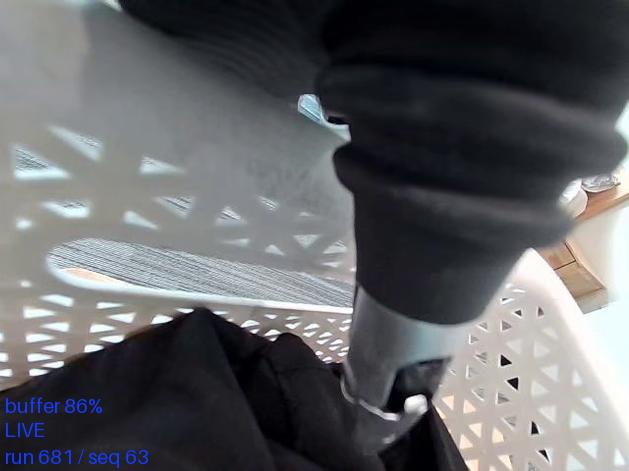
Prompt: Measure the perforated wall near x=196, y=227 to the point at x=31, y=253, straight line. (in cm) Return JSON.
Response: {"answer_cm": 3.9}

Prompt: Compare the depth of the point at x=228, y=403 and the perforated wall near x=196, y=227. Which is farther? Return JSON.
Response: {"answer": "point at x=228, y=403"}

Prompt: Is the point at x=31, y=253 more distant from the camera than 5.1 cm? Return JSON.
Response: {"answer": true}

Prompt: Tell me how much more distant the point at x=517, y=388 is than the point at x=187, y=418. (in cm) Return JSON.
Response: {"answer_cm": 7.1}

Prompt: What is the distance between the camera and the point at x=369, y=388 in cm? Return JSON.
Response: {"answer_cm": 7.5}

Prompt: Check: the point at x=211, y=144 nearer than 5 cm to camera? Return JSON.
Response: {"answer": false}

